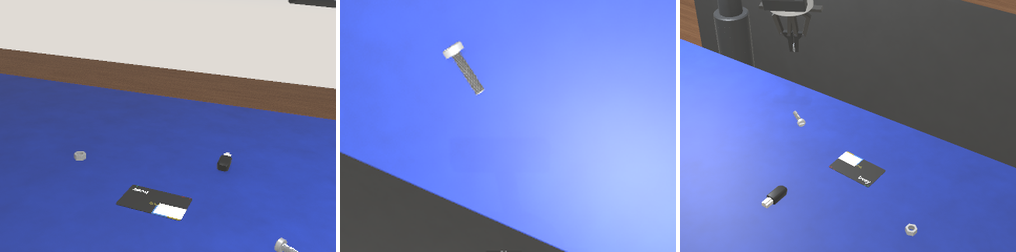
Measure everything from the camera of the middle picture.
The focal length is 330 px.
[INFO] estimated depth of the bolt located at (x=463, y=67): 9 in
[INFO] the surface at (x=557, y=70) camera distance: 10 in
[INFO] the surface at (x=409, y=50) compared to the surface at (x=574, y=216), nearer: the surface at (x=409, y=50)
[INFO] the bolt located at (x=463, y=67) / the surface at (x=643, y=115) distance: 6 in
